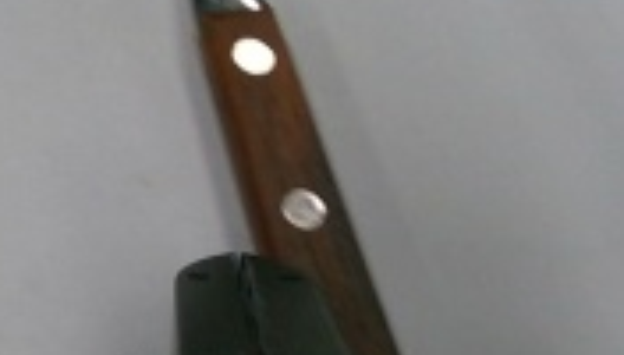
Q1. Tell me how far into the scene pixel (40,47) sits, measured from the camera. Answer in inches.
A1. around 5 in

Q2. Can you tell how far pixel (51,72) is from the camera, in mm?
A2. around 129 mm

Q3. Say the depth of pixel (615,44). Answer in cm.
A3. around 15 cm

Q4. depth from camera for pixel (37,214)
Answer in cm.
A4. around 12 cm

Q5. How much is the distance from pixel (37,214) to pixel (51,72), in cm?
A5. around 3 cm

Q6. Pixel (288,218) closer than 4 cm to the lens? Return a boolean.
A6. false

